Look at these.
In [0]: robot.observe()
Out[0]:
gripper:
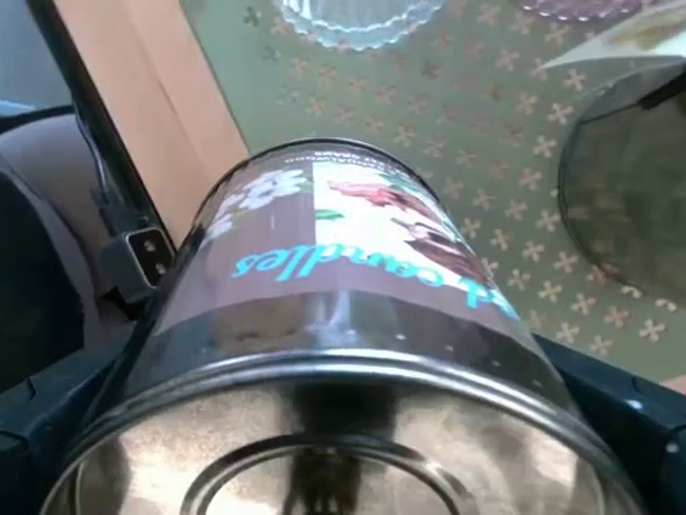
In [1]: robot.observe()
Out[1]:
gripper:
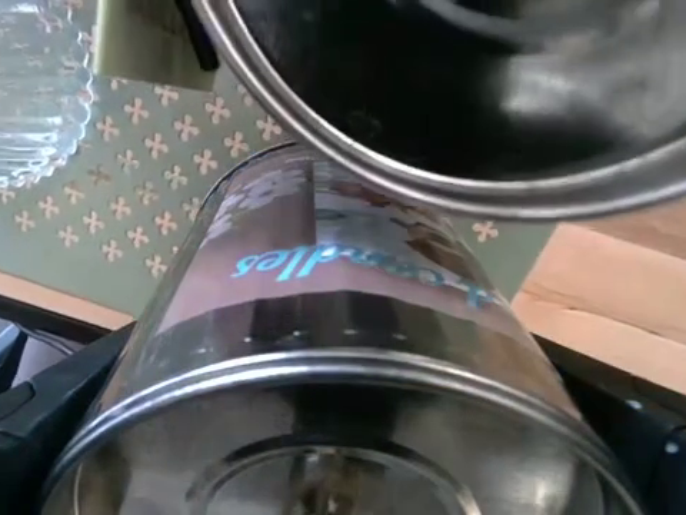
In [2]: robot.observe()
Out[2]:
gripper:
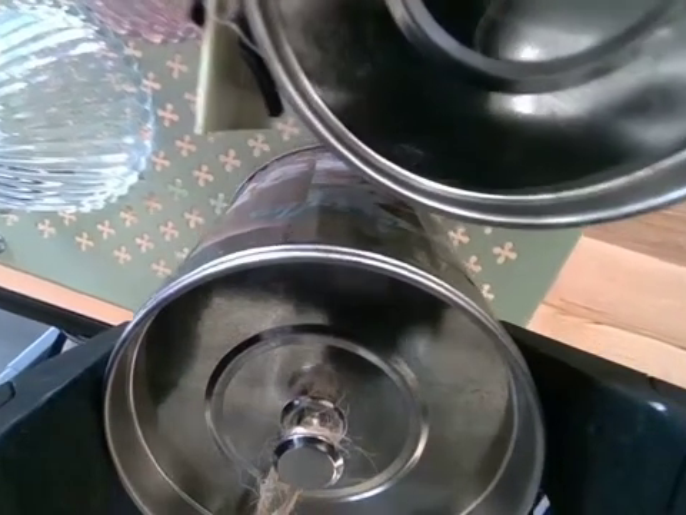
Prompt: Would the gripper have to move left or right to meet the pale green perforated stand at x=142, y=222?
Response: Left

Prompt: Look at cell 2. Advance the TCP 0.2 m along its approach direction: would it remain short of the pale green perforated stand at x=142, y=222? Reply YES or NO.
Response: NO

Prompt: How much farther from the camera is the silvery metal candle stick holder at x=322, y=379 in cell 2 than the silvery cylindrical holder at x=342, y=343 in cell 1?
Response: 0.024 m

